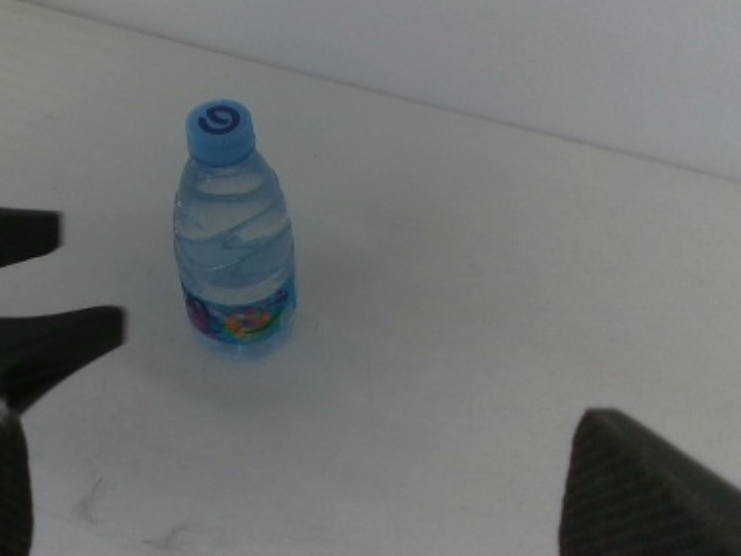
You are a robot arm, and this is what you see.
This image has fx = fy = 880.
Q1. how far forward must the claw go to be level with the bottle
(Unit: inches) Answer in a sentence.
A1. Counting only the direction the gripper points, the bottle is ahead of the jaw tips by 12.1 inches.

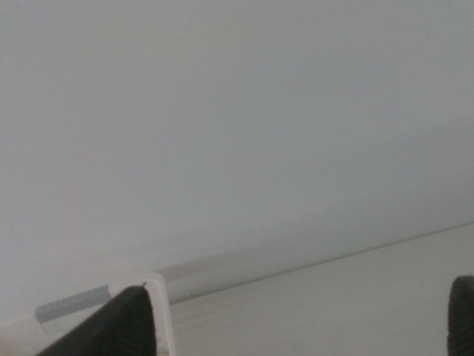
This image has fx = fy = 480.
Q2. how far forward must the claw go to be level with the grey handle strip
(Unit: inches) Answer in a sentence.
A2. Counting only the direction the gripper points, the grey handle strip is ahead of the jaw tips by 12.4 inches.

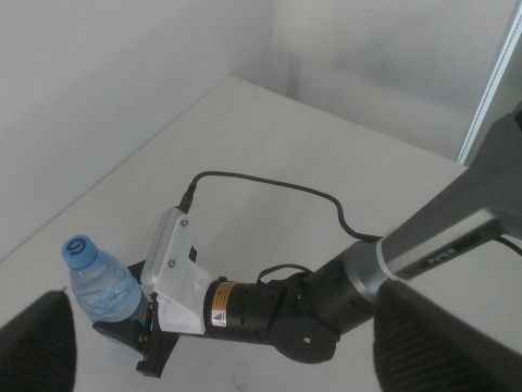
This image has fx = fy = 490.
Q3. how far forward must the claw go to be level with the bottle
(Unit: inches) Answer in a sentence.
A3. Counting only the direction the gripper points, the bottle is ahead of the jaw tips by 12.6 inches.

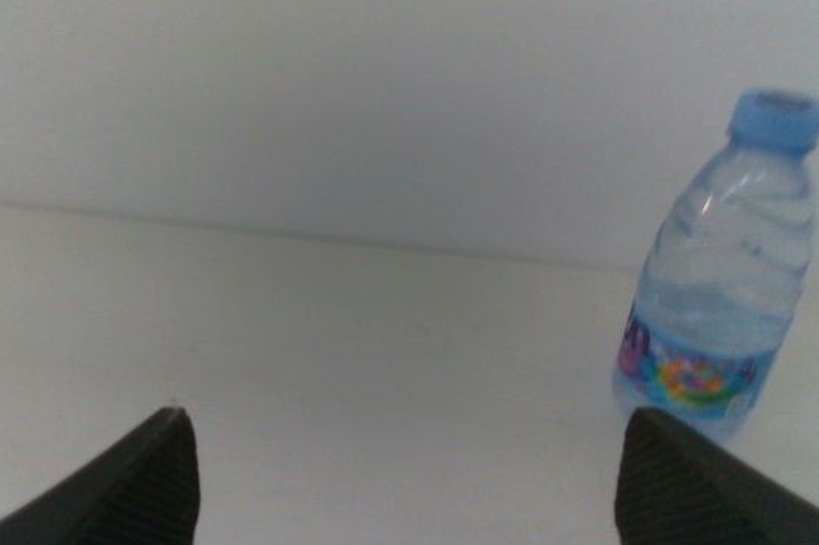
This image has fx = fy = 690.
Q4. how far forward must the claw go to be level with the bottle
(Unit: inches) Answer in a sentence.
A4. Counting only the direction the gripper points, the bottle is ahead of the jaw tips by 6.4 inches.

